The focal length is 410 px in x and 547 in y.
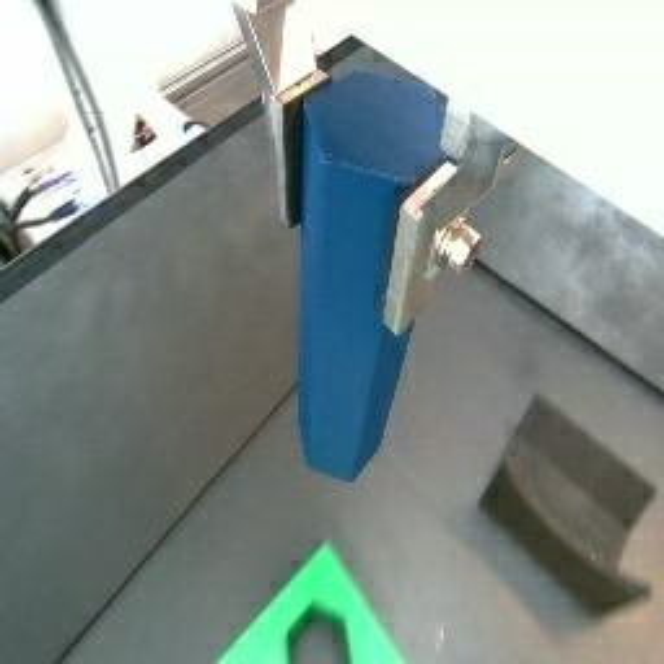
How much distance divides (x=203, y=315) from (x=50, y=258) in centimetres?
13.2

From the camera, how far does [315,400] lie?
180 mm

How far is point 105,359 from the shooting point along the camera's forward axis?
0.35 m

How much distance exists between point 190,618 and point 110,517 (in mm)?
98

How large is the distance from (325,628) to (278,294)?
0.25 m

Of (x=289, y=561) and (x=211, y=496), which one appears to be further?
(x=211, y=496)

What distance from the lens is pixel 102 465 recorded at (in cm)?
35.4

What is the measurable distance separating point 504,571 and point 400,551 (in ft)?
0.32

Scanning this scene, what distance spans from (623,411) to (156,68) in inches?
35.29

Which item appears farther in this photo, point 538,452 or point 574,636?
point 538,452

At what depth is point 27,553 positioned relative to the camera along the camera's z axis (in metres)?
0.32

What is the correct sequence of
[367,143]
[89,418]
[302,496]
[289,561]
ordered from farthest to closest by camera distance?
[302,496] → [289,561] → [89,418] → [367,143]

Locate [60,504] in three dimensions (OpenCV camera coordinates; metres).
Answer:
(-0.220, 0.106, 0.336)

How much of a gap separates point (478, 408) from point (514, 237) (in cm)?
18.8

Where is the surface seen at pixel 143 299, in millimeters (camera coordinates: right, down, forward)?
(-165, -24, 372)

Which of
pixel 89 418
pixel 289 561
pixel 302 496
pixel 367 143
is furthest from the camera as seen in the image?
pixel 302 496

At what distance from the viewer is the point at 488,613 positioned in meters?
0.36

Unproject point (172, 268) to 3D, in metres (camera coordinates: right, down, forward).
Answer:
(-0.144, -0.048, 0.386)

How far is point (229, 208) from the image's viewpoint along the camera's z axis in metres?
0.42

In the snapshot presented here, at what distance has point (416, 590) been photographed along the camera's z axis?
367 millimetres

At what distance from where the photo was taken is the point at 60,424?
0.34 m

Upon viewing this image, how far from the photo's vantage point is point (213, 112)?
784 mm

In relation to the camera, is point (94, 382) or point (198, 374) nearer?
point (94, 382)
